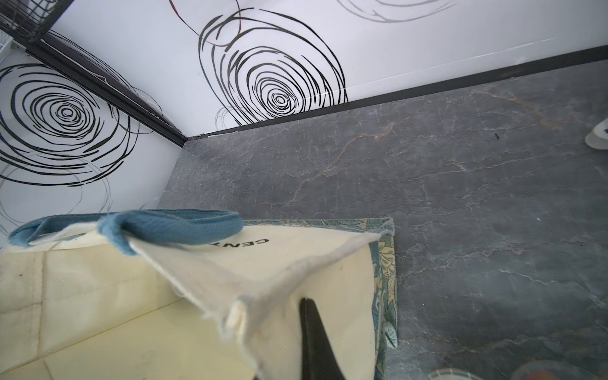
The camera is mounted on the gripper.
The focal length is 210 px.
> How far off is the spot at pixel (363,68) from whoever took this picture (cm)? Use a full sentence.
In this image, the depth of the spot at pixel (363,68) is roughly 35.1 centimetres.
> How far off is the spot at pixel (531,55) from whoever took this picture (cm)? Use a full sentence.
In this image, the depth of the spot at pixel (531,55) is roughly 26.7 centimetres.
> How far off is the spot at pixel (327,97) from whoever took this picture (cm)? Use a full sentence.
In this image, the depth of the spot at pixel (327,97) is roughly 42.3 centimetres.
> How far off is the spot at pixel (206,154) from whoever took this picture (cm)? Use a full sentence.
In this image, the depth of the spot at pixel (206,154) is roughly 57.6 centimetres.
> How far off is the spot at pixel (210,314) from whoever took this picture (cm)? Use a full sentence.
In this image, the depth of the spot at pixel (210,314) is roughly 6.4 centimetres.
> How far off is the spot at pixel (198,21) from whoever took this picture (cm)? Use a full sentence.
In this image, the depth of the spot at pixel (198,21) is roughly 36.1 centimetres.
